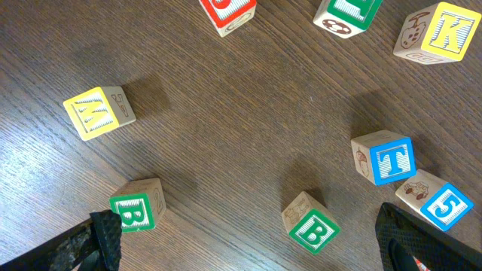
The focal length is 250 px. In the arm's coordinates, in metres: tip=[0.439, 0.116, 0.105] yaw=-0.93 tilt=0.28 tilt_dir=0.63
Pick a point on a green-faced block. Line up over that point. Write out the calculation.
Green-faced block: at (312, 226)
Where the gripper would land: (239, 152)
Offset right in the image: about 0.056 m
Offset up in the image: about -0.050 m
Image right, in the arm's axes = (cos(yaw), sin(yaw)) = (cos(-0.93), sin(-0.93)) = (0.598, -0.802)
Image up, in the arm's axes = (-sin(yaw), cos(yaw)) = (0.802, 0.598)
Move = offset right * image right + offset up * image up = 0.056 * (0.598, -0.802) + (-0.050) * (0.802, 0.598) = (-0.007, -0.075) m
Target = tip + move = (0.439, 0.116) + (-0.007, -0.075) = (0.432, 0.041) m
Length of the move = sqrt((-0.007)^2 + (-0.075)^2) = 0.075 m
Lined up to begin with (within 0.02 m)? 0.075 >= 0.02, so no
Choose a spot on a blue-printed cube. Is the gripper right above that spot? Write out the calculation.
Blue-printed cube: at (382, 149)
Where the gripper would land: (239, 152)
Offset right in the image: about 0.102 m
Offset up in the image: about 0.011 m
Image right, in the arm's axes = (cos(yaw), sin(yaw)) = (cos(-0.93), sin(-0.93)) = (0.598, -0.802)
Image up, in the arm's axes = (-sin(yaw), cos(yaw)) = (0.802, 0.598)
Move = offset right * image right + offset up * image up = 0.102 * (0.598, -0.802) + 0.011 * (0.802, 0.598) = (0.070, -0.075) m
Target = tip + move = (0.439, 0.116) + (0.070, -0.075) = (0.509, 0.041) m
Length of the move = sqrt(0.070^2 + (-0.075)^2) = 0.103 m
Lined up (within 0.02 m)? 0.103 >= 0.02, so no
